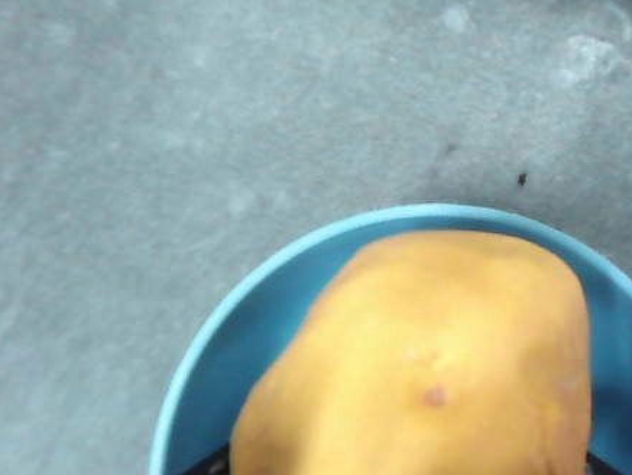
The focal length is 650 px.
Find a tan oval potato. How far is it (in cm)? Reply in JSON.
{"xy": [408, 448], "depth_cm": 8.9}
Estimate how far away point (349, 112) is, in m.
0.208
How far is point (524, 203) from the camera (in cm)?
20.2
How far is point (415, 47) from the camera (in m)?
0.209
